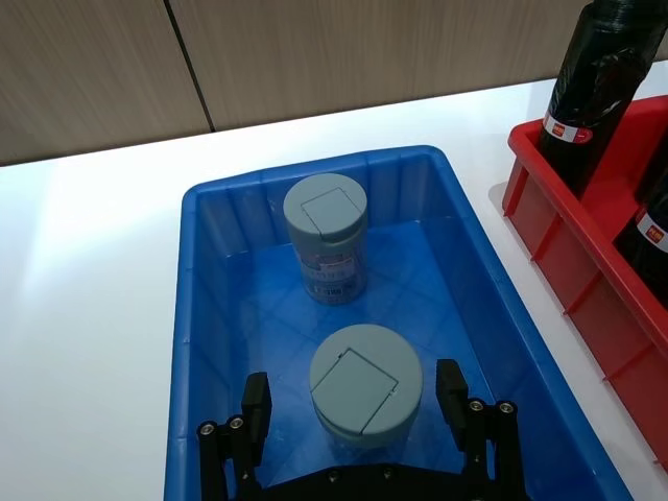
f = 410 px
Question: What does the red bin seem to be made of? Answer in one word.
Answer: Plastic

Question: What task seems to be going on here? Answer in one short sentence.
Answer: The gripper seems to be picking up or placing a grey-lidded container in the blue bin.

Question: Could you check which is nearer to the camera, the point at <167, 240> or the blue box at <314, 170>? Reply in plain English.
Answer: Between the point at <167, 240> and the blue box at <314, 170>, the one closer to the camera is the blue box at <314, 170>.

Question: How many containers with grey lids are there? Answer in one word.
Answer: Two

